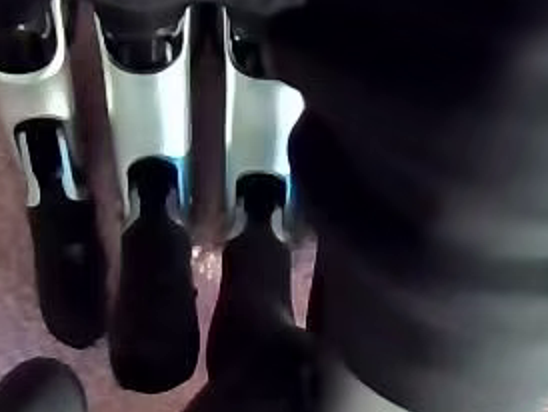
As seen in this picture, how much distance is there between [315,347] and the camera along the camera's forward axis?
0.311 ft

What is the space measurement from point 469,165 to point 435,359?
0.027 m

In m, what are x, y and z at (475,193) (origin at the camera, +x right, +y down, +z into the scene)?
(0.019, -0.001, 0.061)

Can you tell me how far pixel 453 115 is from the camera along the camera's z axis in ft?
0.189

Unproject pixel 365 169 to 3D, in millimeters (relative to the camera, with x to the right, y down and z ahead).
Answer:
(10, -4, 69)

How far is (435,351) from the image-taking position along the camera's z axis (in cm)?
7.3

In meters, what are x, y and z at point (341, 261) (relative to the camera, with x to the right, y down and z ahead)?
(0.008, 0.007, 0.073)

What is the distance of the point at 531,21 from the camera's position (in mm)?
53

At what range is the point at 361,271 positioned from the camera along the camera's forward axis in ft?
0.232

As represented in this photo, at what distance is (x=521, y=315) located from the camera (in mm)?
67

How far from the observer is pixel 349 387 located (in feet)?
0.283

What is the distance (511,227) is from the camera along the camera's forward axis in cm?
6.2

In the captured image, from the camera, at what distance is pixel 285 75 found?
6.7 centimetres
